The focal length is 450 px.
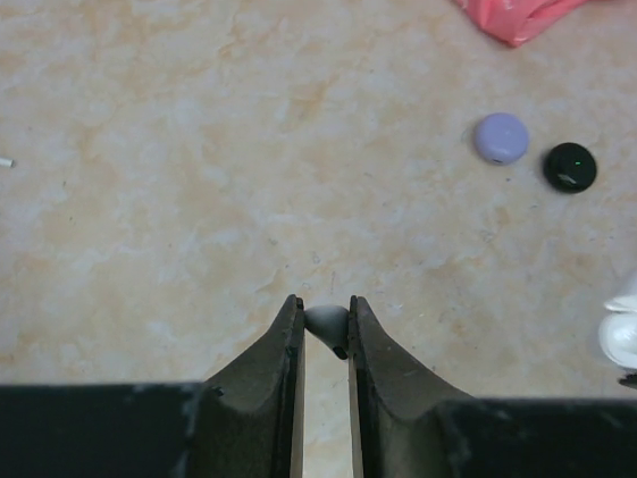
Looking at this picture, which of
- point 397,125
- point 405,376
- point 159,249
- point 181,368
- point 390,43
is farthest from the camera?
point 390,43

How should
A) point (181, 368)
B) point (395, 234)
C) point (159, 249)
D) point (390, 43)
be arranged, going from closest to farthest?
point (181, 368), point (159, 249), point (395, 234), point (390, 43)

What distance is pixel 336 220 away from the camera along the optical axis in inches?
15.01

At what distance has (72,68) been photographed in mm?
401

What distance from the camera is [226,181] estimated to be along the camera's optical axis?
38.2 cm

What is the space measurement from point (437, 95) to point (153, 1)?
0.287 m

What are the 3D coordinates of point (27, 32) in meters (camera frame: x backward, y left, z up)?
(-0.408, 0.263, 0.187)

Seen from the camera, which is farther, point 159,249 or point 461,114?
point 461,114

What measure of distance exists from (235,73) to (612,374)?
0.424 m

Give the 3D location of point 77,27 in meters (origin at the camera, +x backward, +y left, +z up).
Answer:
(-0.414, 0.221, 0.194)

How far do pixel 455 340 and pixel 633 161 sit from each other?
10.37 inches

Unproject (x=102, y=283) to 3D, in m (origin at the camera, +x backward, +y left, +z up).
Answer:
(-0.347, 0.168, -0.035)

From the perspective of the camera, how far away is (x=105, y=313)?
34.0 cm

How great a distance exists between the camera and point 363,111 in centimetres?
41.6

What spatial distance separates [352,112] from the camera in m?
0.415

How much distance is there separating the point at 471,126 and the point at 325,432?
30.5 cm

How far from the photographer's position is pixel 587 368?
363mm

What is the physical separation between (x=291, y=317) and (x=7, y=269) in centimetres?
32.0

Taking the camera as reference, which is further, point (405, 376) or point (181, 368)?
point (181, 368)

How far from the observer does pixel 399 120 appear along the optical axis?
16.43 inches

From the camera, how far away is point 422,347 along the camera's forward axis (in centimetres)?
35.5

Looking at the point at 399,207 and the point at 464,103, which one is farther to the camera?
the point at 464,103

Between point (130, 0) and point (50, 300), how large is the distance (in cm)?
28.9
